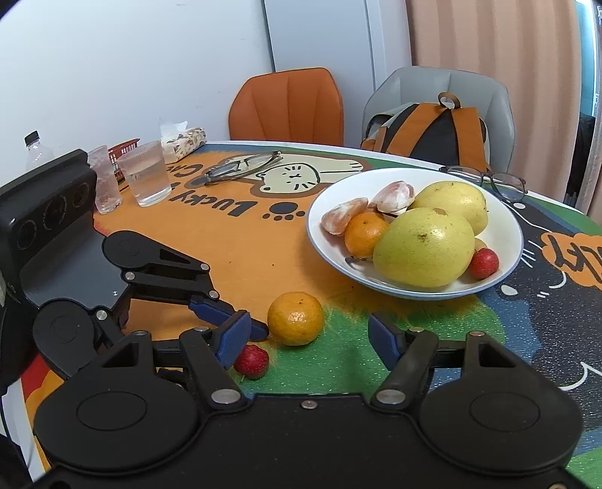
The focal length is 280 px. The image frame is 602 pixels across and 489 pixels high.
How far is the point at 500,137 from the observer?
1.773ft

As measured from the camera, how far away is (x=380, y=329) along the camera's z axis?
0.118 m

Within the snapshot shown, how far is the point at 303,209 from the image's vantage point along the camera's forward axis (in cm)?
34.7

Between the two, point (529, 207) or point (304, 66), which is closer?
point (529, 207)

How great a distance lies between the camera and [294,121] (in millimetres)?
1062

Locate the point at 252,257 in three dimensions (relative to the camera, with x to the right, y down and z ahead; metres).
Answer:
(-0.058, 0.010, 0.283)

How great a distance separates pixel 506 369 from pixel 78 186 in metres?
0.222

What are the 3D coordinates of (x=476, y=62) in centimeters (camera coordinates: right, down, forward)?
(80.2, -88.7, 94.1)

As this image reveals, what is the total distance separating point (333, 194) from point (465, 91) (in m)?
0.651

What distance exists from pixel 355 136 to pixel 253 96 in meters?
0.460

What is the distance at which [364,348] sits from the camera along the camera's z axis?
187 millimetres

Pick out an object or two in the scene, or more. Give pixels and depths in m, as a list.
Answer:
- white bowl [504,222]: 0.221 m

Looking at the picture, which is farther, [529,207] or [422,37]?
[422,37]

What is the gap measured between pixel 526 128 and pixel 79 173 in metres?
1.551

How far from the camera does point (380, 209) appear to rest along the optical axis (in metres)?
0.231

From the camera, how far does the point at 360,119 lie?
1.018 meters

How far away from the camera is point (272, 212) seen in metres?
0.351

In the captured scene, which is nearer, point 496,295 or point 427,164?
point 496,295
